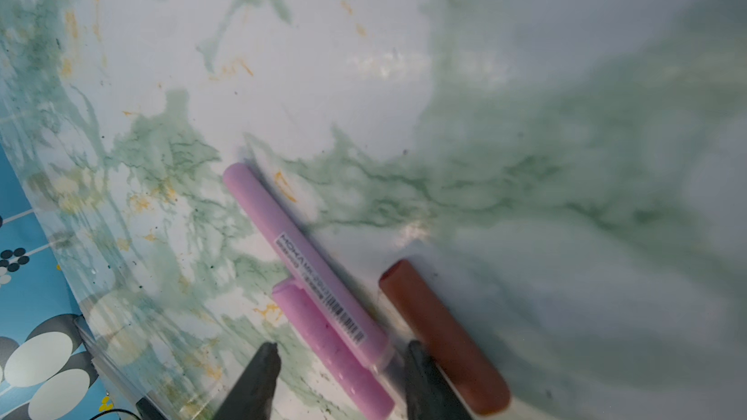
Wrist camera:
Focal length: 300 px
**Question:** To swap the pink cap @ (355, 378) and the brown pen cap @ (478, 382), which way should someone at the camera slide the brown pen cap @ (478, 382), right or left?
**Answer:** left

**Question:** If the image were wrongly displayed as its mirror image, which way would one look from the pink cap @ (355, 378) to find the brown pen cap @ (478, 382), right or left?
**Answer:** left

